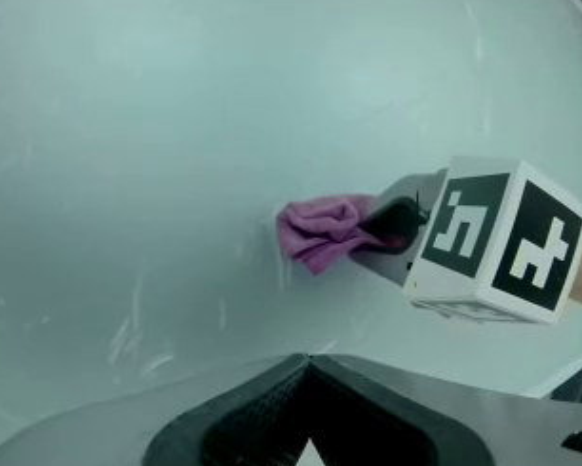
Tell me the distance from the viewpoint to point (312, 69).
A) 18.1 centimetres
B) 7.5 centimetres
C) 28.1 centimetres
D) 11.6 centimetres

C)

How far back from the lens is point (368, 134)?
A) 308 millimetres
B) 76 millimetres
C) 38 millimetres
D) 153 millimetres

A)

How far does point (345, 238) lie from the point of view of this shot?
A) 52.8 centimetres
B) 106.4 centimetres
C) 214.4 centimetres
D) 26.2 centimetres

D)

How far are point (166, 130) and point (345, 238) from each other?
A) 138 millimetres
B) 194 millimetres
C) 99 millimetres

B)

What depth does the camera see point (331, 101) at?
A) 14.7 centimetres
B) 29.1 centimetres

B)

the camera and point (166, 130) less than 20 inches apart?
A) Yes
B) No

A)

